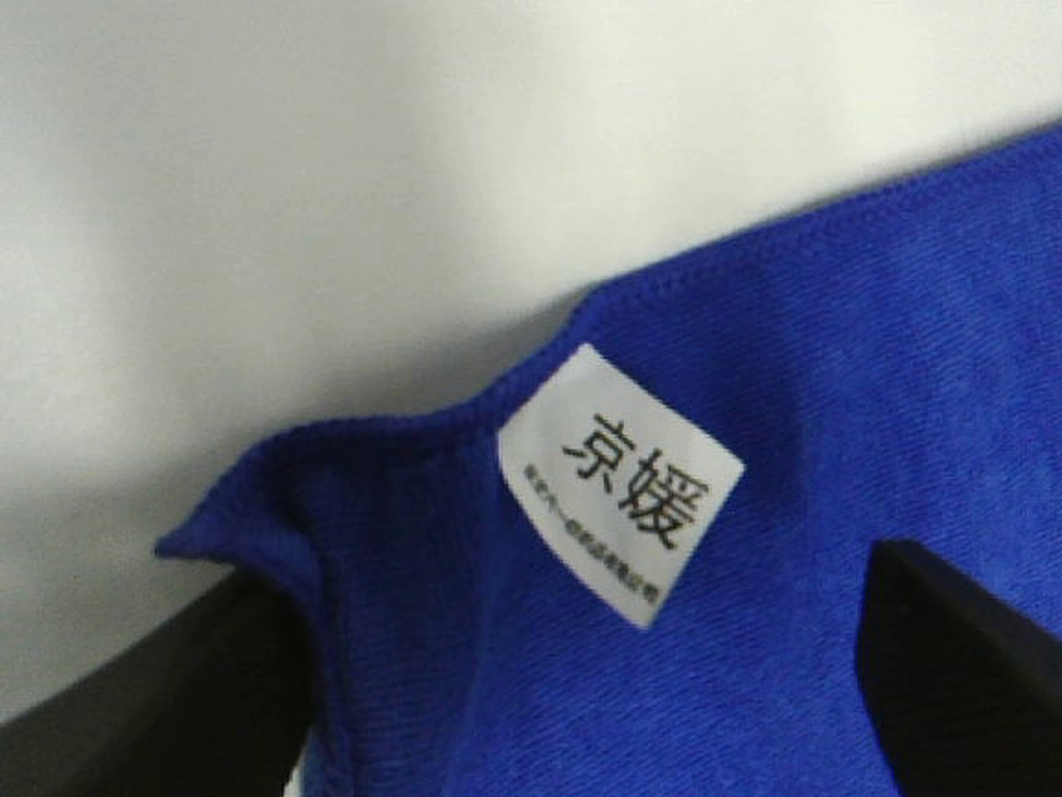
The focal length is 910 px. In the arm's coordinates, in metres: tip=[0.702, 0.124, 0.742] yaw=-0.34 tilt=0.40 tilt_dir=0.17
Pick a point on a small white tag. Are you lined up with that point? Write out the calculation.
Small white tag: at (615, 477)
Spot straight below the gripper: (548, 569)
Error right in the image ≈ 0.009 m
Error up in the image ≈ 0.015 m
Image right, in the arm's axes = (cos(yaw), sin(yaw)) = (cos(-0.34), sin(-0.34)) = (0.943, -0.333)
Image up, in the arm's axes = (-sin(yaw), cos(yaw)) = (0.333, 0.943)
Move = error right * image right + error up * image up = 0.009 * (0.943, -0.333) + 0.015 * (0.333, 0.943) = (0.013, 0.011) m
Target = tip + move = (0.702, 0.124) + (0.013, 0.011) = (0.715, 0.135) m
Distance to move = sqrt(0.013^2 + 0.011^2) = 0.017 m
Lined up (within 0.02 m)? 0.017 < 0.02, so yes
